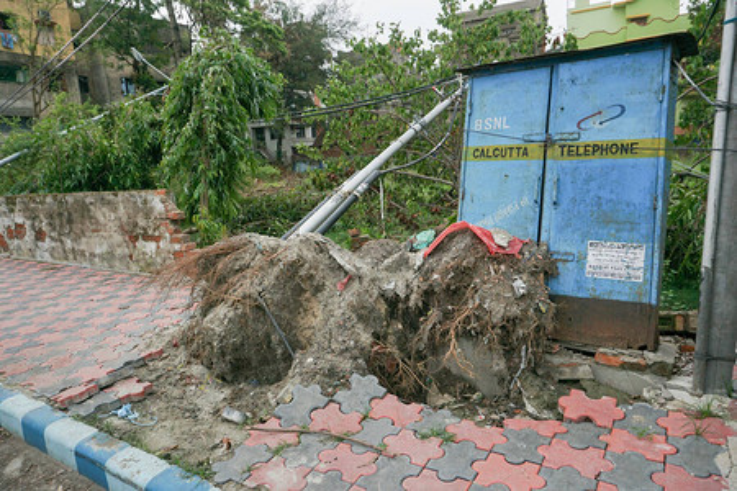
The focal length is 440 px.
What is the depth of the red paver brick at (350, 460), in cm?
231.1
